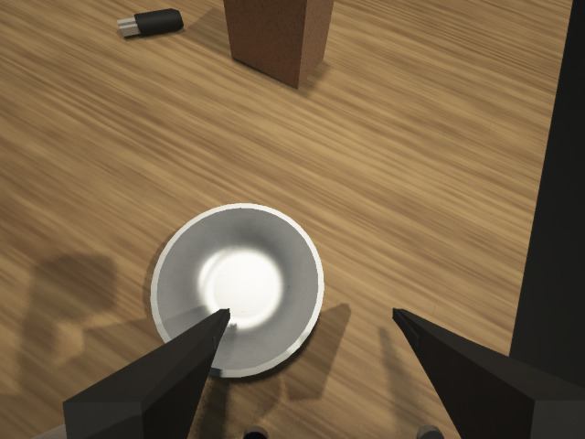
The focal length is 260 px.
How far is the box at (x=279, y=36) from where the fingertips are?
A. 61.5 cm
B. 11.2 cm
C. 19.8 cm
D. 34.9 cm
C.
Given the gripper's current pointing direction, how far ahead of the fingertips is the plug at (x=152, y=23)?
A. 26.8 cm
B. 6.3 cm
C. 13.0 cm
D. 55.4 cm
C.
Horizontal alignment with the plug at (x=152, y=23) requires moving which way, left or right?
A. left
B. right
A.
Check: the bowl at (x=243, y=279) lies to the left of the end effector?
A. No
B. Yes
B.
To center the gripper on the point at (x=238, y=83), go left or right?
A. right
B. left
B.
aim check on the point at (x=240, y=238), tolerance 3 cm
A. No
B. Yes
A.
